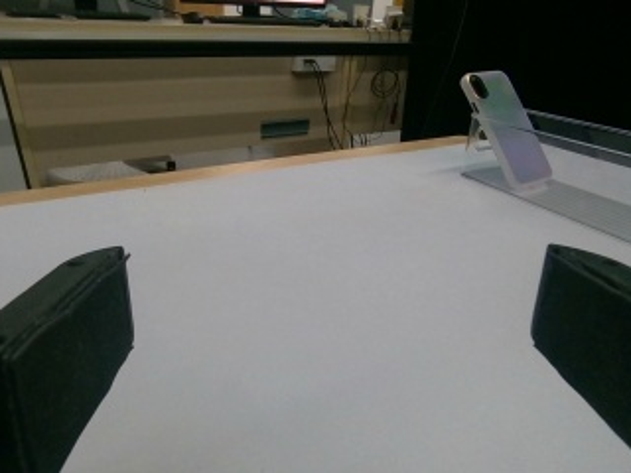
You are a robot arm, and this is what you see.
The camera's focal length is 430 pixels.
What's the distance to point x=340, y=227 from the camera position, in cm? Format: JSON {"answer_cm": 37.9}
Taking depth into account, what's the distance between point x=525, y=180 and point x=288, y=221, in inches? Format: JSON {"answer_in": 10.6}
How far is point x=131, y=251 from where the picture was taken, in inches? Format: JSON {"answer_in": 12.5}
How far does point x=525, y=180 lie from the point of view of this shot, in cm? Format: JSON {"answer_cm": 47.5}
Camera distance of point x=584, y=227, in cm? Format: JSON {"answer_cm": 41.4}
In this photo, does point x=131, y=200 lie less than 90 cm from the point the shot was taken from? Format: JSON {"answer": true}
